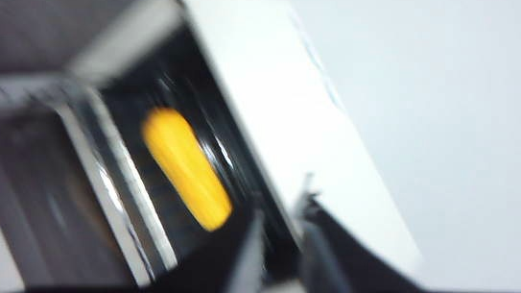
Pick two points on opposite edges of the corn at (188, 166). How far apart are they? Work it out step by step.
True size ≈ 4.1 cm
Opposite edges: (168, 179), (206, 156)
Size in the image = √((206 - 168)² + (179 - 156)²) = 44 px
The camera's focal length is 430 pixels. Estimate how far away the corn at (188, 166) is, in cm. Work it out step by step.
Distance = focal length · true size / size in the image = 430 · 4.1 / 44 = 40.1 cm
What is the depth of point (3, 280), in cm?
31.2
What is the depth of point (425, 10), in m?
0.73
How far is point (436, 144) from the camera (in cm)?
77.0
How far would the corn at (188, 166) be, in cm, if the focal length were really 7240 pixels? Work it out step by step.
Distance = focal length · true size / size in the image = 7240 · 4.1 / 44 = 674.6 cm
